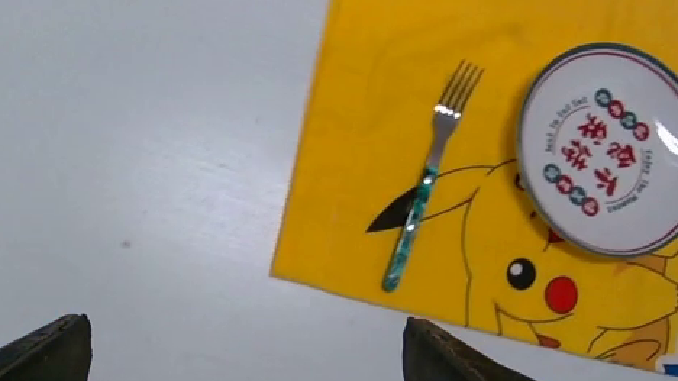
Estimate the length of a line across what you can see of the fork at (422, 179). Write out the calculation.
Actual size ~ 21.8 cm
Edge pixels: (382, 281), (469, 63)
Size in the image = sqrt((469 - 382)**2 + (281 - 63)**2) = 235 px
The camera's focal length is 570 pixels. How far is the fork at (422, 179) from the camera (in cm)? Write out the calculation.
Distance = focal length * actual size / size in the image = 570 * 21.8 / 235 = 52.9 cm
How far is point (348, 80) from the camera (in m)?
0.501
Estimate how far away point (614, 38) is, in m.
0.546
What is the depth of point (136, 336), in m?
0.461
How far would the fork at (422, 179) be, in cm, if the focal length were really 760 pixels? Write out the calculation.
Distance = focal length * actual size / size in the image = 760 * 21.8 / 235 = 70.5 cm
